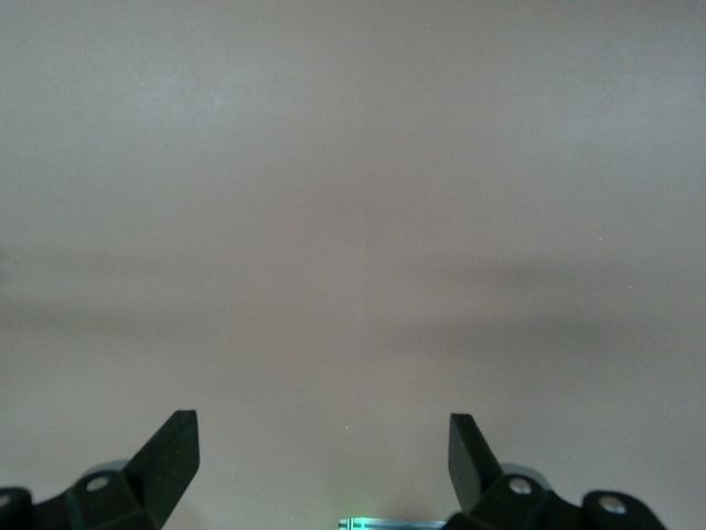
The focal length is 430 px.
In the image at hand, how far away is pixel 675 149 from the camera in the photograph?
518 mm

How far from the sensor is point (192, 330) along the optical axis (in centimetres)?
58.0

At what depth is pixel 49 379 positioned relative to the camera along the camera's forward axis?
599 millimetres

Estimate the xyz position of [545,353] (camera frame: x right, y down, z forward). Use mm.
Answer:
(261, 120, 584)

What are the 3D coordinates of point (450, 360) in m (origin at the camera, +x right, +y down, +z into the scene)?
(0.131, 0.129, 0.588)

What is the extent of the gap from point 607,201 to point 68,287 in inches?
27.97

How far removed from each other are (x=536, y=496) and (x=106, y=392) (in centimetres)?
65.5

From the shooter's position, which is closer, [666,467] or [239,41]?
[239,41]

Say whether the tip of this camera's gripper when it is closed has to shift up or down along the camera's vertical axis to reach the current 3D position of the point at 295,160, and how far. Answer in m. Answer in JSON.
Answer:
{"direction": "up", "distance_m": 0.190}

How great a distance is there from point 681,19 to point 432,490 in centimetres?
68.8

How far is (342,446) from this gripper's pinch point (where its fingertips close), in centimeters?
50.2

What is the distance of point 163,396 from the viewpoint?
1.986 feet

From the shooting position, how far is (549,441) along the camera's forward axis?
24.30 inches

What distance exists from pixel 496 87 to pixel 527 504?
501 millimetres

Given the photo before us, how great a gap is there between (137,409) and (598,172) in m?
0.700

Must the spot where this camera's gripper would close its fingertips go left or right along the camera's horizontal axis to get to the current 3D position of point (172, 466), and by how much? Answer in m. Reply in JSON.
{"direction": "left", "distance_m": 0.045}

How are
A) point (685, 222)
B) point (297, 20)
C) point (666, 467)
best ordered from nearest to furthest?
point (297, 20) < point (685, 222) < point (666, 467)

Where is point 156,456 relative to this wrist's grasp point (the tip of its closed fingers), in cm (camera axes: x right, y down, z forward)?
(-4.5, -0.6, -4.5)

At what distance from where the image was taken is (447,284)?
0.561 metres

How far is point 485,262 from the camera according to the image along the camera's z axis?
1.817 ft

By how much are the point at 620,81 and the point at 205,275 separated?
0.564 m

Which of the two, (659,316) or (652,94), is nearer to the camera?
(652,94)

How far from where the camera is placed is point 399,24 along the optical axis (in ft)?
1.597

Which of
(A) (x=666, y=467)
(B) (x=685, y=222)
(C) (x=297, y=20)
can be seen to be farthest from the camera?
(A) (x=666, y=467)

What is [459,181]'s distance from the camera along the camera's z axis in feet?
1.736

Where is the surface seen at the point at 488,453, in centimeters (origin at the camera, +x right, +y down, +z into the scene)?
(3.8, 5.3, 12.1)

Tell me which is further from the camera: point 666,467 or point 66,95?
point 666,467
